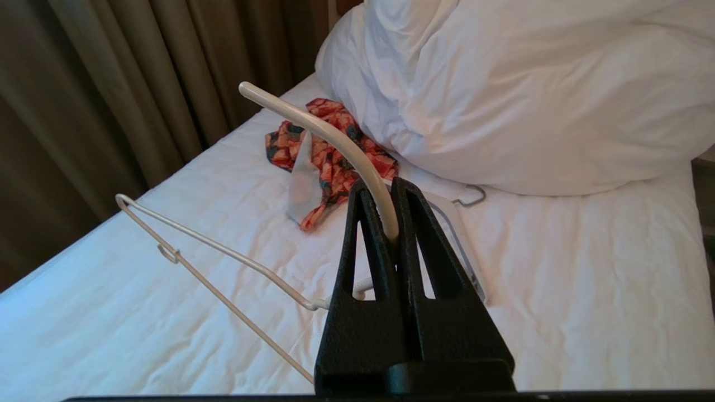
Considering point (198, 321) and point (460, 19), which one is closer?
point (198, 321)

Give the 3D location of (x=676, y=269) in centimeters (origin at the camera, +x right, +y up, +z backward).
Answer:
(58.8, -12.3, -65.1)

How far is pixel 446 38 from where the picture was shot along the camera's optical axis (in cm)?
78.0

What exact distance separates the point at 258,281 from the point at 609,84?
0.793 m

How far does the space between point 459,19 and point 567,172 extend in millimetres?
404

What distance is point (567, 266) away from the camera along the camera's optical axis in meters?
0.670

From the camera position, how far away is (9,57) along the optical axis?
1.137 m

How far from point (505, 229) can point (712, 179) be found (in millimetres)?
787

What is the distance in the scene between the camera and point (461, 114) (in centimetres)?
75.5

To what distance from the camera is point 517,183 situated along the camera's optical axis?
31.33 inches

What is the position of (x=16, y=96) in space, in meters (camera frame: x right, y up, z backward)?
(-1.120, 0.352, -1.158)

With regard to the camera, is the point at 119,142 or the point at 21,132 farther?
the point at 119,142

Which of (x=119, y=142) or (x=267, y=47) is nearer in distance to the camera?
(x=119, y=142)

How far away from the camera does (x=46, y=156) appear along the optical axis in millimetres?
1286

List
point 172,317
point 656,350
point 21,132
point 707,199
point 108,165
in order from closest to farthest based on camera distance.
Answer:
point 656,350, point 172,317, point 707,199, point 21,132, point 108,165

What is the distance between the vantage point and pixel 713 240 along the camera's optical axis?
42.56 inches

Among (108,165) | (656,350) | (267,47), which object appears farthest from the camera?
(267,47)

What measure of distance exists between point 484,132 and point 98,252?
86.4 cm

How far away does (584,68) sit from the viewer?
27.64 inches

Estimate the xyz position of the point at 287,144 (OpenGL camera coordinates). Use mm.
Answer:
(-186, 154, -935)

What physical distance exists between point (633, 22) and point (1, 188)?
6.091ft

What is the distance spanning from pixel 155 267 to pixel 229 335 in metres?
0.245

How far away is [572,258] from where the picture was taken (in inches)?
26.78
